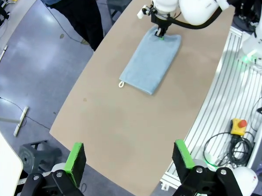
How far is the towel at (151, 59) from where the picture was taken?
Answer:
The image puts the towel at (151, 59) at a depth of 0.745 metres.
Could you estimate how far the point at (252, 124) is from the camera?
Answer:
The image puts the point at (252, 124) at a depth of 0.703 metres.
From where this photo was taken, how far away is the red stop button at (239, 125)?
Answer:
The range from the camera to the red stop button at (239, 125) is 0.657 metres.
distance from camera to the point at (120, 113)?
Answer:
The camera is separated from the point at (120, 113) by 0.716 metres.
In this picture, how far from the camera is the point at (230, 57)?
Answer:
The estimated depth of the point at (230, 57) from the camera is 0.808 metres.
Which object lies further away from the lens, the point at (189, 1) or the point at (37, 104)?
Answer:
Comparing the point at (189, 1) with the point at (37, 104), the object at greater depth is the point at (37, 104).
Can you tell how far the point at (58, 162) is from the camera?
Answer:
The point at (58, 162) appears at a camera distance of 1.630 metres.
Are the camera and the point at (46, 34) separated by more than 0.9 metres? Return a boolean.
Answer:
true
